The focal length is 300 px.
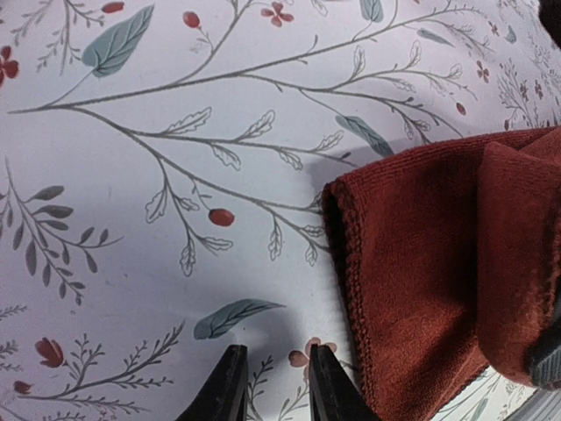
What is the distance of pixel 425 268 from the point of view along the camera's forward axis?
11.1 centimetres

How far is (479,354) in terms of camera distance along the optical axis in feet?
0.40

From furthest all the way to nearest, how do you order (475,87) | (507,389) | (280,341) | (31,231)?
(507,389) → (475,87) → (280,341) → (31,231)

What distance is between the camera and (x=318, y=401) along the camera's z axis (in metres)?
0.08

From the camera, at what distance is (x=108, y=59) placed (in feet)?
0.27

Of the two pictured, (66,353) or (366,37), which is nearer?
(66,353)

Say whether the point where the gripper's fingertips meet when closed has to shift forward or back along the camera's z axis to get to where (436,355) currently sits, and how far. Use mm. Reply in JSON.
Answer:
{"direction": "forward", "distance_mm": 19}

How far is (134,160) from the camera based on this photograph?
0.09m

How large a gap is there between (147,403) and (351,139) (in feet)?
0.41

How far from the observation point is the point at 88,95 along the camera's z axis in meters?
0.08

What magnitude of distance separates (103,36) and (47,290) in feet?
0.29

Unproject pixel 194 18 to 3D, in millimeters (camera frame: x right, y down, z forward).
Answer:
(-30, -67, 90)

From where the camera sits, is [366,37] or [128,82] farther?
[366,37]

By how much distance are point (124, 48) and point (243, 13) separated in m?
0.04

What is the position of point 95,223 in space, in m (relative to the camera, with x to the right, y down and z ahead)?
(-0.057, 0.005, 0.082)

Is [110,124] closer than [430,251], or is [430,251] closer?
[110,124]

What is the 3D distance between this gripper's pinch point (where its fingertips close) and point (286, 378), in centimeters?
1.5

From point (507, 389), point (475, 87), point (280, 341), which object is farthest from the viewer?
point (507, 389)

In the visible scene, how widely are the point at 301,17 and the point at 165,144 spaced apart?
7.2 centimetres

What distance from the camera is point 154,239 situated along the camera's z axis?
88 millimetres

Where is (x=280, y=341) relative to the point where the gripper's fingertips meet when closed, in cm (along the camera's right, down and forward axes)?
(0.1, -0.3, 0.6)

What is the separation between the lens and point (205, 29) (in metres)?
0.09

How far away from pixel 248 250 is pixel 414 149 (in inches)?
2.91

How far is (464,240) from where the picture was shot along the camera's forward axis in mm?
118

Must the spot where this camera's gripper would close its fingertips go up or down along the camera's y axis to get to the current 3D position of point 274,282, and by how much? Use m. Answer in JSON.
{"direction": "up", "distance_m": 0.026}

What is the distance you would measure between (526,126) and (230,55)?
0.20 meters

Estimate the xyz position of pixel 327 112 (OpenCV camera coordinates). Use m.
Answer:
(0.018, -0.034, 0.105)
